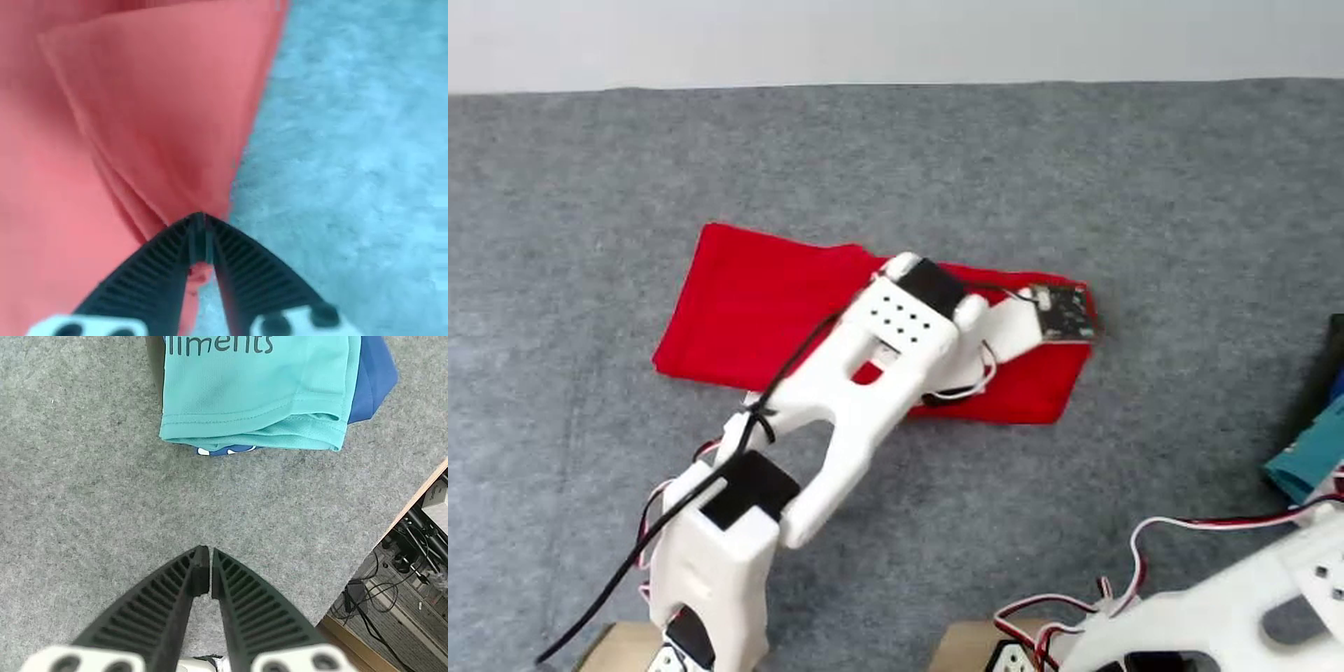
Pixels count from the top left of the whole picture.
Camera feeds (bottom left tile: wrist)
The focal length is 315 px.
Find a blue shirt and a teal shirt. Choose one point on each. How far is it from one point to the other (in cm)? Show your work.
Blue shirt: at (374, 371), depth ≈ 21.7 cm
Teal shirt: at (259, 399), depth ≈ 21.9 cm
Gap across the image ≈ 8.1 cm
Depth gap = 21.9 - 21.7 = 0.2 cm
Distance = √(gap across the image² + depth gap²) = √(8.1² + 0.2²) = 8.1 cm
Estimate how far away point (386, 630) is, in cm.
115.6
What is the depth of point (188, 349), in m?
0.227
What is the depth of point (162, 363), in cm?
27.2
